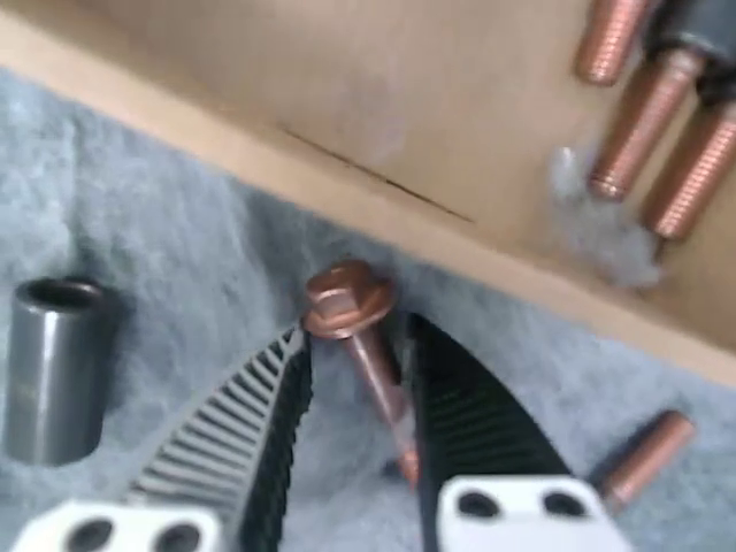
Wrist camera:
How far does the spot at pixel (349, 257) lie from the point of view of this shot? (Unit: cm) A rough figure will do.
Around 12 cm.
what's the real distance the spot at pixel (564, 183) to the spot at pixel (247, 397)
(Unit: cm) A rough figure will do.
roughly 9 cm
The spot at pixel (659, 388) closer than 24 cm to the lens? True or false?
true
